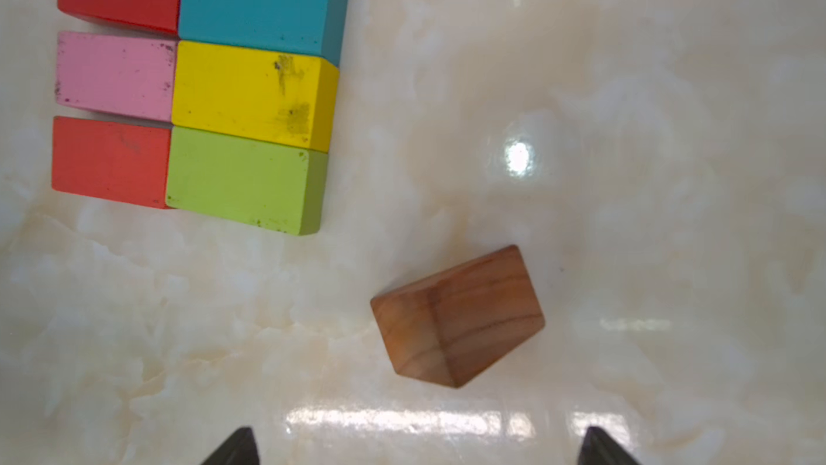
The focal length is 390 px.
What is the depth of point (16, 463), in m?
0.207
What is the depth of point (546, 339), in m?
0.141
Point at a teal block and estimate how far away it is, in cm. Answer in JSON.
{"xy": [253, 1], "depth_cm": 14.1}
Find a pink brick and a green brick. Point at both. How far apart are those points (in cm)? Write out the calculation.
Pink brick: at (113, 72), depth ≈ 15.7 cm
Green brick: at (249, 181), depth ≈ 14.7 cm
Gap across the image ≈ 7.3 cm
Depth gap = 15.7 − 14.7 = 1.0 cm
Straight-line distance = √(gap across the image² + depth gap²) = √(7.3² + 1.0²) = 7.4 cm
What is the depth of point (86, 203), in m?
0.185
